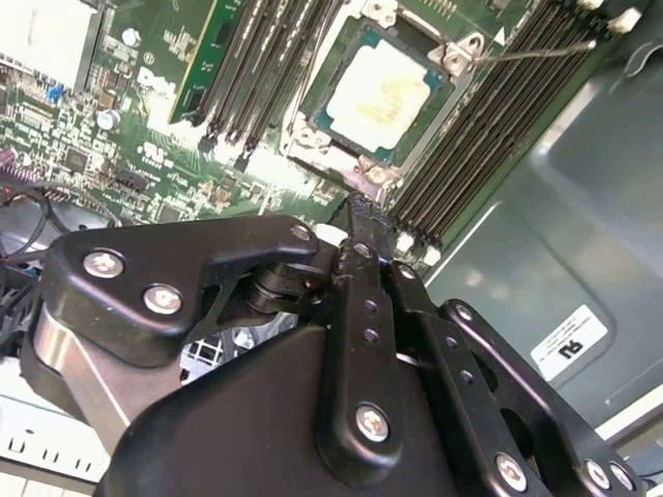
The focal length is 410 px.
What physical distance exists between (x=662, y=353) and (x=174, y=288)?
145 millimetres

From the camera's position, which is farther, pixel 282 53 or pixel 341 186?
pixel 341 186

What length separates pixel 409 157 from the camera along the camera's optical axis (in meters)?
0.232

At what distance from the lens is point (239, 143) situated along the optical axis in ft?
0.733

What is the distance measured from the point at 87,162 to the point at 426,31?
0.197 metres

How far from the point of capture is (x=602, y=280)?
0.519 ft

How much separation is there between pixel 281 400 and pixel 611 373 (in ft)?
0.419

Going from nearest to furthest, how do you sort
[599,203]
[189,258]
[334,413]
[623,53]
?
[334,413] → [189,258] → [599,203] → [623,53]

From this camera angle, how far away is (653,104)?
177mm

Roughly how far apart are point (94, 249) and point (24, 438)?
236 millimetres

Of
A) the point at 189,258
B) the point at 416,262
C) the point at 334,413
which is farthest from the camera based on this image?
the point at 416,262

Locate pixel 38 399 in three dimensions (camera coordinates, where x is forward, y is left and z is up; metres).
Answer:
(0.220, 0.158, -0.083)

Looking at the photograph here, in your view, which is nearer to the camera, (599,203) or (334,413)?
(334,413)

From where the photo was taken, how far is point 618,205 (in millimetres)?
168

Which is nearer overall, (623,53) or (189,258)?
(189,258)

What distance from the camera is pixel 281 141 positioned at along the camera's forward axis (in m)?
0.228

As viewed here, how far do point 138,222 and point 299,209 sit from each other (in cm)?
10.1

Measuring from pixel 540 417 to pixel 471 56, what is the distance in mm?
175

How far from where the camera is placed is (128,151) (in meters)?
0.231

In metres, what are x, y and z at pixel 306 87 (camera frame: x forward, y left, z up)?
(0.212, 0.012, 0.082)

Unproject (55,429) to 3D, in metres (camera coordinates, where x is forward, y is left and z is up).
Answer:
(0.229, 0.154, -0.103)

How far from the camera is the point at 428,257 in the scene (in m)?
0.249

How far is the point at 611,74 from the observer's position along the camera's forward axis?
205mm
